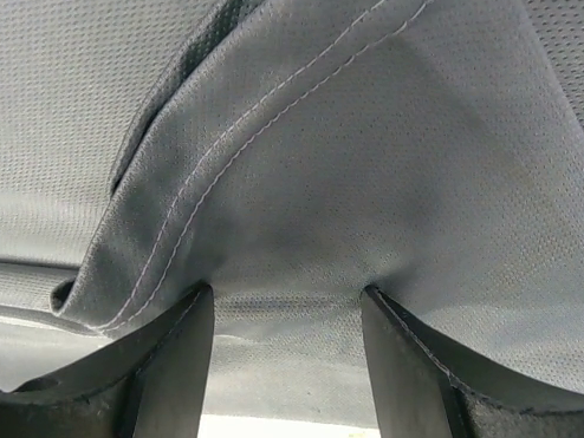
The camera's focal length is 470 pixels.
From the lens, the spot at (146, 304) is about 6 inches away.
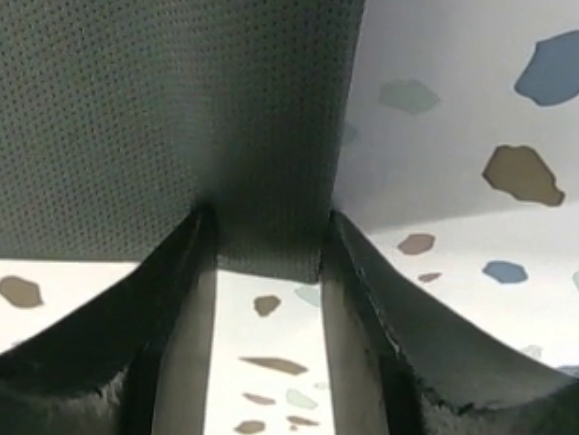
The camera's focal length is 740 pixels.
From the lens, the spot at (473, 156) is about 5 inches away.
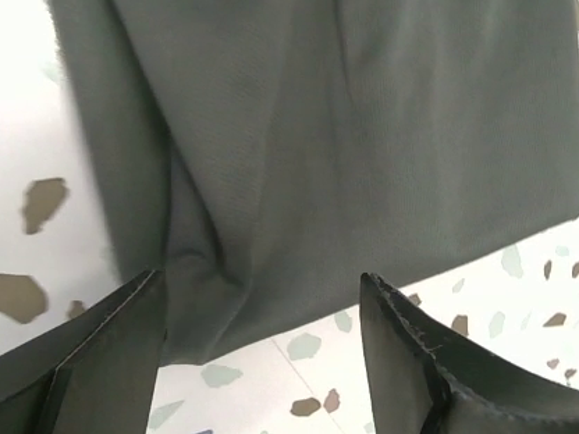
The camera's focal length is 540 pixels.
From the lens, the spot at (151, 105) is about 7 inches away.
